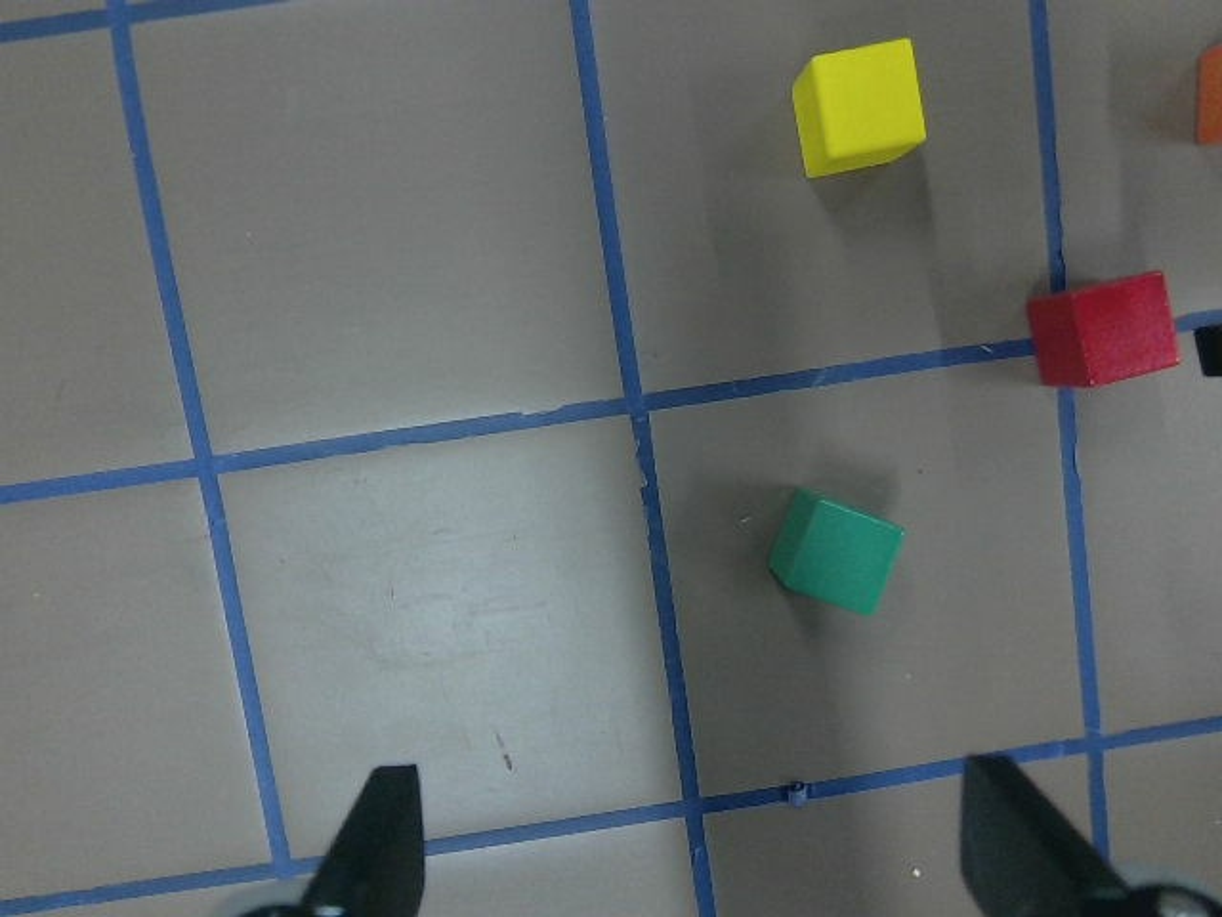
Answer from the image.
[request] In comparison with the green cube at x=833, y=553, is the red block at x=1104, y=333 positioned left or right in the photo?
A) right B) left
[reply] A
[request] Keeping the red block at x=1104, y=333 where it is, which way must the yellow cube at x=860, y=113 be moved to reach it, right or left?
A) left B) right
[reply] B
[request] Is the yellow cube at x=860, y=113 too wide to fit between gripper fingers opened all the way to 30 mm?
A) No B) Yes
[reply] B
